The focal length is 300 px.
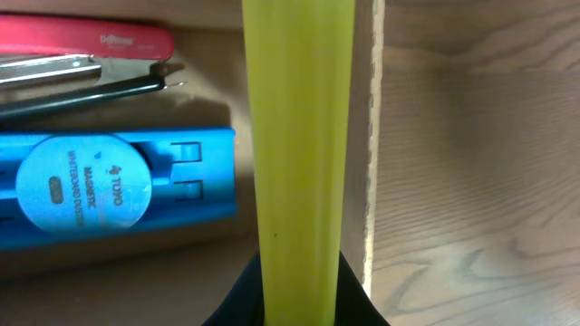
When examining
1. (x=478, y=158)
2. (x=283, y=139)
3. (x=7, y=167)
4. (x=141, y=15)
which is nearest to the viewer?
(x=283, y=139)

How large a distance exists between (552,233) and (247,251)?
0.382 metres

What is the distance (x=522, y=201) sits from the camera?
32.0 cm

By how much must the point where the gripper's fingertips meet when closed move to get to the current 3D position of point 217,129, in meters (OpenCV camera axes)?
(-0.042, -0.053, 0.071)

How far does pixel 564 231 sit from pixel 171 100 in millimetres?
472

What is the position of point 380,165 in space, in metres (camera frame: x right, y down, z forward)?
(0.070, 0.001, 0.236)

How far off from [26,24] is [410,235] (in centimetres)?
28.9

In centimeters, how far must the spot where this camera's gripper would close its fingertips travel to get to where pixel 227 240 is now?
11.2

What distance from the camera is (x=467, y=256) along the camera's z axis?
302 millimetres

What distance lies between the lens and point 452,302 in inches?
12.15

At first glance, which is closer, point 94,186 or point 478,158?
point 94,186

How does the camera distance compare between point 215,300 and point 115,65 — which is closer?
point 115,65

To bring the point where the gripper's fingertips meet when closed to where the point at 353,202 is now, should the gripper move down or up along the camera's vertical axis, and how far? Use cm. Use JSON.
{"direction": "up", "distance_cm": 1.8}

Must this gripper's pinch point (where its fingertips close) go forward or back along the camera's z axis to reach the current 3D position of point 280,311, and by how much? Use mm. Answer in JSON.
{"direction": "back", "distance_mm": 38}

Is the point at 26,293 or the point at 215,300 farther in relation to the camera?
the point at 215,300

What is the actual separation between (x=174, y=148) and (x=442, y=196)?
0.769ft

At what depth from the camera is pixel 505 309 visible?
0.351 metres

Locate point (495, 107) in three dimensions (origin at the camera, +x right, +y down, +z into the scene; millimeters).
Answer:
(191, -53, 274)

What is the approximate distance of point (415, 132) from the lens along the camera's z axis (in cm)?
24.4

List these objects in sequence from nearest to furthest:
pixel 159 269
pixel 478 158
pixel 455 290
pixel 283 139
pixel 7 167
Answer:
pixel 283 139 < pixel 7 167 < pixel 159 269 < pixel 478 158 < pixel 455 290

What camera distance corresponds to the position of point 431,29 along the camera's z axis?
0.229 m

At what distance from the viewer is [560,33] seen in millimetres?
289

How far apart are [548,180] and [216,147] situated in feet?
1.226

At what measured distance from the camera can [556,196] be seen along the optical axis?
34.4 centimetres

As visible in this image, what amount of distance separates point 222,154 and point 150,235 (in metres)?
0.068

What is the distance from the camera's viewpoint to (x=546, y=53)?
287mm

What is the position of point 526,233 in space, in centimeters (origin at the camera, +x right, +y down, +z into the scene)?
(27.0, 8.0, 33.5)
